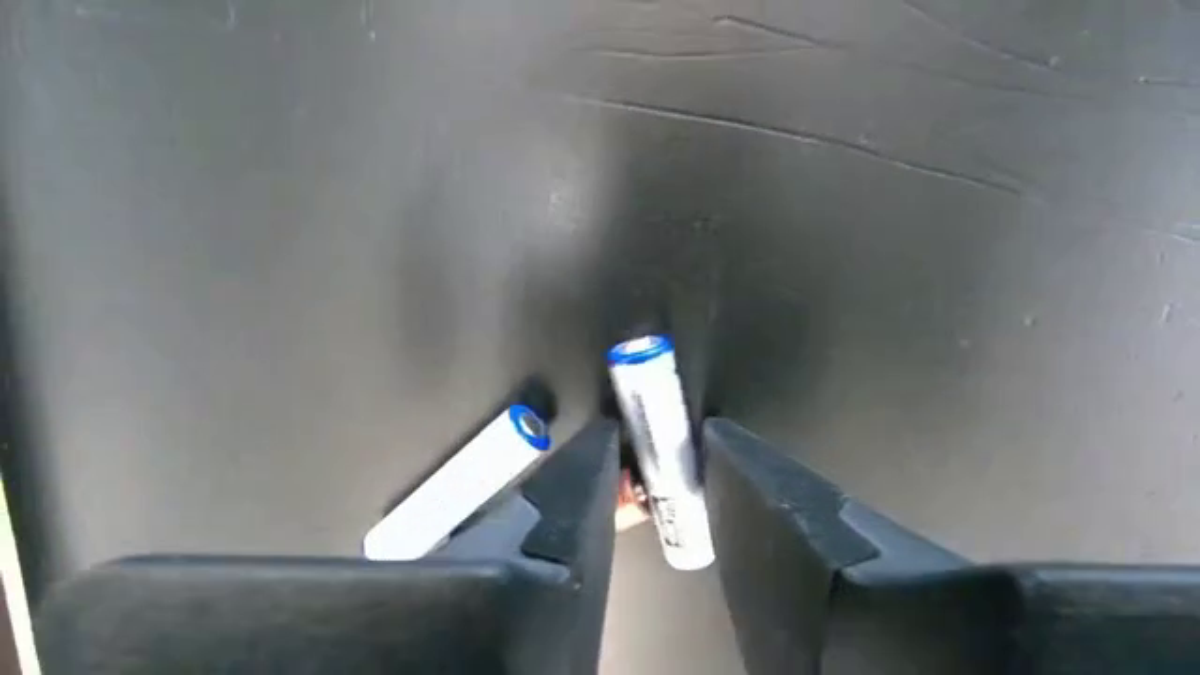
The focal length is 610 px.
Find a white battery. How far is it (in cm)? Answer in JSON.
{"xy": [644, 374], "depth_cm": 10.4}
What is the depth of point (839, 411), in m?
0.114
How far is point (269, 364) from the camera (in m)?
0.120
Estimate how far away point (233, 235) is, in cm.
11.2
